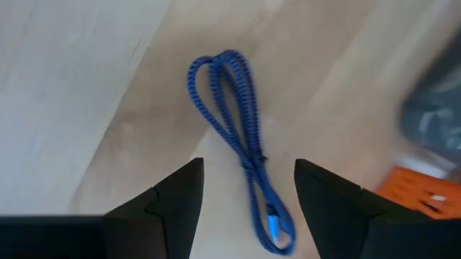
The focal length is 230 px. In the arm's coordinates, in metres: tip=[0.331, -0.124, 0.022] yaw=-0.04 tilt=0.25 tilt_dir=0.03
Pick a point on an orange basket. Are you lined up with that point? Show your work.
Orange basket: pixel (428, 194)
Where the gripper would land: (233, 141)
Error right in the image ≈ 0.126 m
Error up in the image ≈ -0.038 m
Image right, in the arm's axes = (cos(yaw), sin(yaw)) = (cos(-0.04), sin(-0.04)) = (0.999, -0.040)
Image up, in the arm's axes = (-sin(yaw), cos(yaw)) = (0.040, 0.999)
Move = error right × image right + error up × image up = 0.126 × (0.999, -0.040) + (-0.038) × (0.040, 0.999) = (0.124, -0.043) m
New position = tip + move = (0.331, -0.124) + (0.124, -0.043) = (0.455, -0.167) m
Distance to move = √(0.124² + (-0.043)²) = 0.131 m
Lined up (within 0.02 m)? 0.131 ≥ 0.02, so no
